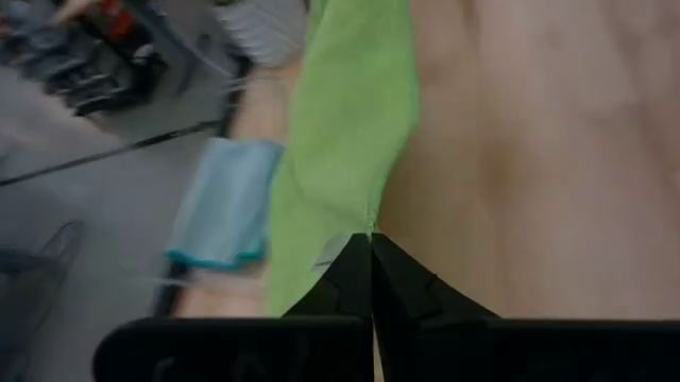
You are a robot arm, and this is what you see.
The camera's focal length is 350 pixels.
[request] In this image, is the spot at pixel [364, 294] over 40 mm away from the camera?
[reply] Yes.
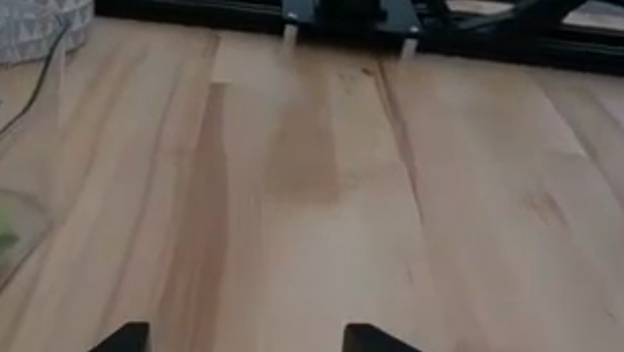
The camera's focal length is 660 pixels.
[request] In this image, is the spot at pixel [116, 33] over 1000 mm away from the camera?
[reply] No.
